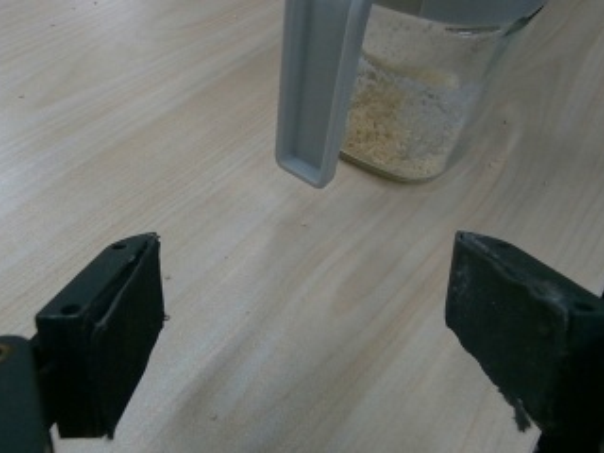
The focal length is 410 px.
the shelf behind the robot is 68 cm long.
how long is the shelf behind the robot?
the shelf is 68 cm long.
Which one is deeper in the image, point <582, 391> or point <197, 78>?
point <197, 78>
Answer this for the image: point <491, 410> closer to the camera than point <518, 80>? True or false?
true
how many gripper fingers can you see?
there are two gripper fingers in view.
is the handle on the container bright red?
no, the handle is grey.
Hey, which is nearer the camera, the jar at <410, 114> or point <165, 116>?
jar at <410, 114>
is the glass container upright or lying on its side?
it's upright.
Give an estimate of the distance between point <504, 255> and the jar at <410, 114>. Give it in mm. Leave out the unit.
81
